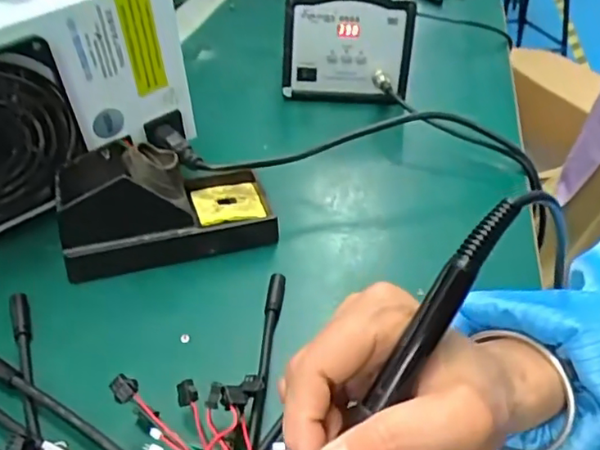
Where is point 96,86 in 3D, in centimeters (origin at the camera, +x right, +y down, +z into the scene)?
(-14.4, -9.9, 41.1)

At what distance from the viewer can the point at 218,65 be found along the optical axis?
27.84 inches

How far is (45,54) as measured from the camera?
36.8 cm

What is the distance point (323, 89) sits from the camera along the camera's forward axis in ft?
2.031

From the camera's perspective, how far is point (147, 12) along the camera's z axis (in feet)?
1.325

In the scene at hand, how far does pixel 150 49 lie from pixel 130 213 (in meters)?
0.126

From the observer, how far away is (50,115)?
0.390 m

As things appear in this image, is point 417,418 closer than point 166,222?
Yes

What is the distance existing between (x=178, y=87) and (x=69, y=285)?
0.566ft

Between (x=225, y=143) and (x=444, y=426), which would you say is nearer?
(x=444, y=426)

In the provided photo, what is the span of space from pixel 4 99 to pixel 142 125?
0.342 ft

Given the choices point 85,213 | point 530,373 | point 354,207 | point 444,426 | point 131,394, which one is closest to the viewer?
point 444,426

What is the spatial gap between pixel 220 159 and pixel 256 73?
0.117m

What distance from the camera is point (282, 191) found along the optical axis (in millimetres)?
470

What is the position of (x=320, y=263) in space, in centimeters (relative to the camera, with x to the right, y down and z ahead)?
(1.5, 2.8, 42.2)

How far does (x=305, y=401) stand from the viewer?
209mm

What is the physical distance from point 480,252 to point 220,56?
58.6cm

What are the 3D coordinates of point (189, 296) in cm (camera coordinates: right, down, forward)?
(-7.6, 4.9, 39.6)

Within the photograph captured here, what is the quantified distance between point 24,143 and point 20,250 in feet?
0.262

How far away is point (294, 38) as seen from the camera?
0.594 meters

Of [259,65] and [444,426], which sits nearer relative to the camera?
[444,426]

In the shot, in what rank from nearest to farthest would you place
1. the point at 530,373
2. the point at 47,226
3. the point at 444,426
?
1. the point at 444,426
2. the point at 530,373
3. the point at 47,226

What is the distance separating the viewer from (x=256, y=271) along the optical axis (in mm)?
411
